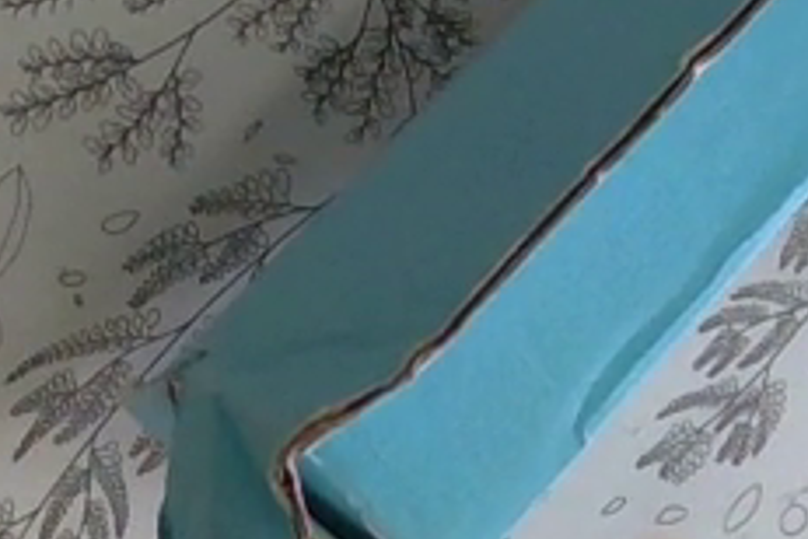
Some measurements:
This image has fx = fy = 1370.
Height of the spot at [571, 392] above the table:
0.142 metres.
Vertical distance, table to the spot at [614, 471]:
0.000 metres.
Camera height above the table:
0.249 metres.
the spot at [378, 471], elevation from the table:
0.144 metres.
